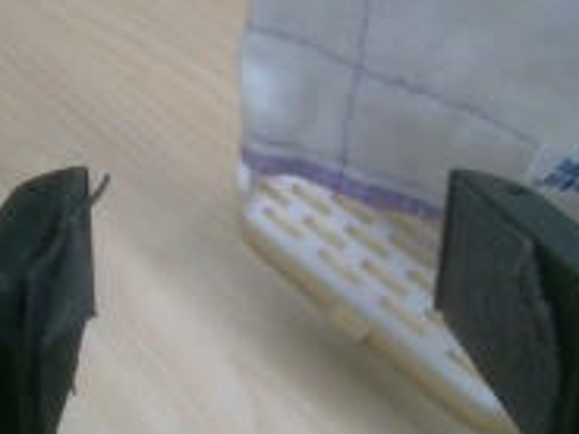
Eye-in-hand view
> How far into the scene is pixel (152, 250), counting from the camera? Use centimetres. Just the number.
29.8
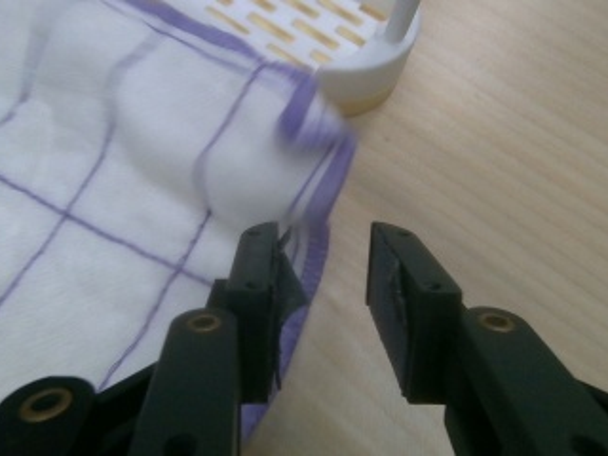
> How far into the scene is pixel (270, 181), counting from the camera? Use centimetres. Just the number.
13.0
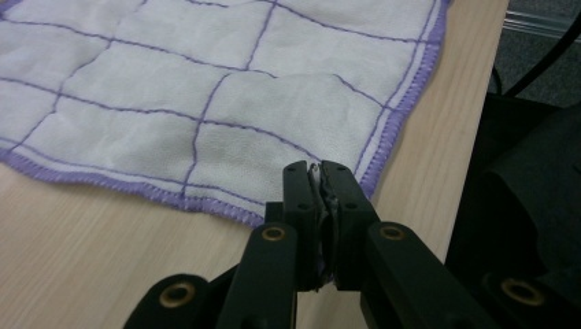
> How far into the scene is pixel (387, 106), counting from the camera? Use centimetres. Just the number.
14.1
